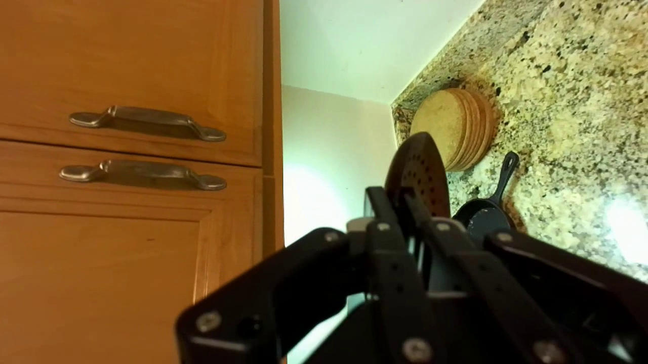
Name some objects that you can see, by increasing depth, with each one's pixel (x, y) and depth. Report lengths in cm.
- wooden cabinet: [100, 272]; 28.8 cm
- wooden cabinet: [202, 60]; 39.3 cm
- round wooden coaster: [478, 128]; 73.0 cm
- round wooden coaster: [463, 145]; 73.3 cm
- small black skillet: [480, 217]; 74.9 cm
- round wooden coaster: [485, 107]; 75.0 cm
- round wooden coaster: [441, 115]; 77.2 cm

